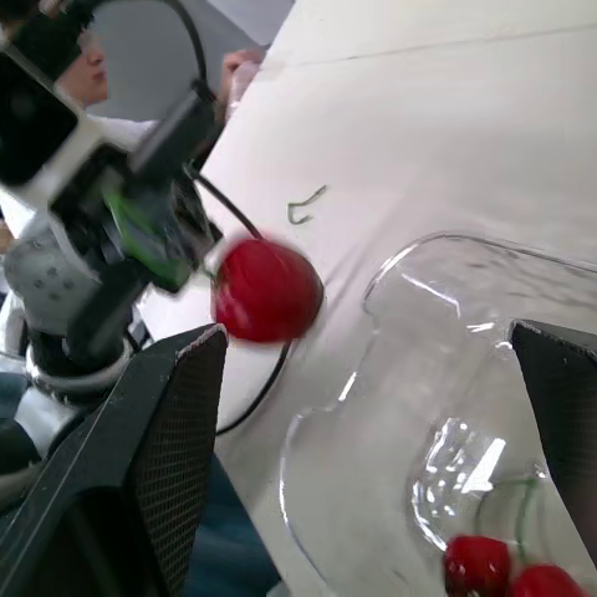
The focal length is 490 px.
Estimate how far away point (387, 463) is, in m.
0.270
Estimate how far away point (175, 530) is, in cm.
6.9
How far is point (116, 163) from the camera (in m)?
0.190
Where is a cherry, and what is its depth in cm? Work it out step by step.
Location: (476, 562)
Edges: (443, 566), (510, 566)
Size in the image = 510 - 443 = 67 px
Real size ≈ 2.7 cm
Depth = focal length × real size / size in the image = 490 × 2.7 / 67 = 19.7 cm
